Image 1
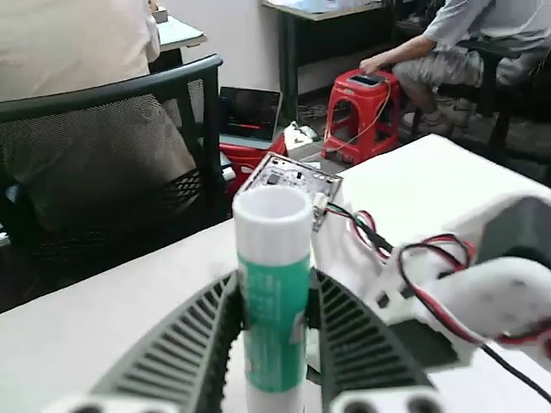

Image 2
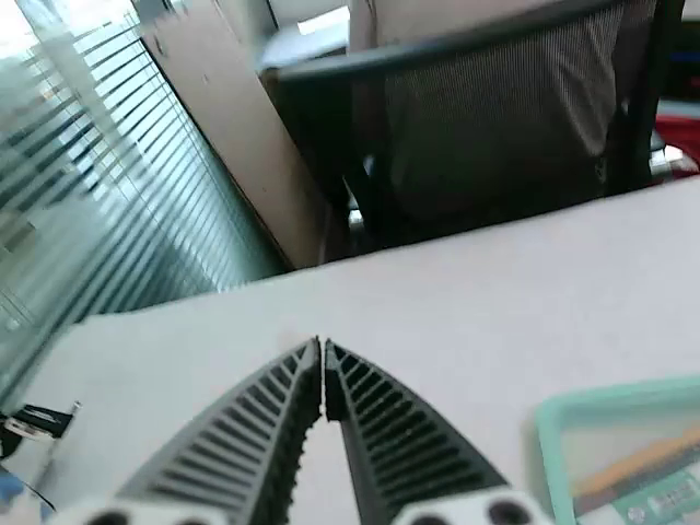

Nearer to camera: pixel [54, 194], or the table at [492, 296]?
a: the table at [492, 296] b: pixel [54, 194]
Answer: a: the table at [492, 296]
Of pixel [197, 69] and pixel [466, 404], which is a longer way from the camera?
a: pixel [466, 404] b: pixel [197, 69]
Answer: b: pixel [197, 69]
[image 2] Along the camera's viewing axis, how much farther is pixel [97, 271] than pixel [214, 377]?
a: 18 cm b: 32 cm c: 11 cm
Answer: b: 32 cm
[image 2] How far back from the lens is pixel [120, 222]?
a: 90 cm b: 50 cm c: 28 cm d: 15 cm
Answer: a: 90 cm
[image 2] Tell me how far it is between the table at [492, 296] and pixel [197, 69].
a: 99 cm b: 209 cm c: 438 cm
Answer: a: 99 cm
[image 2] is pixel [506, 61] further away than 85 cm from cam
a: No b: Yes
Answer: a: No
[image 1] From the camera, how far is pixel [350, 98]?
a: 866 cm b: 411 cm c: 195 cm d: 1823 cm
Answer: c: 195 cm
